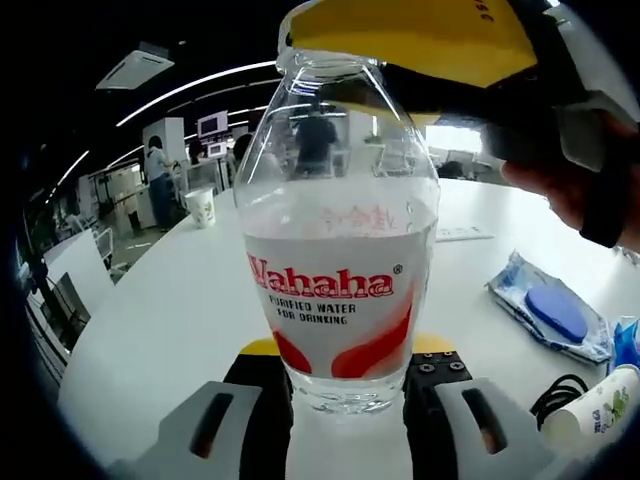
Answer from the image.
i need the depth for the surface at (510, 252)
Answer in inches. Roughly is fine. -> 11 in
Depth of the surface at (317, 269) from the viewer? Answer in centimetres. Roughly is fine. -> 5 cm
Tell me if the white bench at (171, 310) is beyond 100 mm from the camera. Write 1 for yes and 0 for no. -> 1
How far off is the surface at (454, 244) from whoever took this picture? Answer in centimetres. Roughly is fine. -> 32 cm
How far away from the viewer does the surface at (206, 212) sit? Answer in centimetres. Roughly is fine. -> 40 cm
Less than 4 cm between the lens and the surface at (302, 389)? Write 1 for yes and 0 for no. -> 0
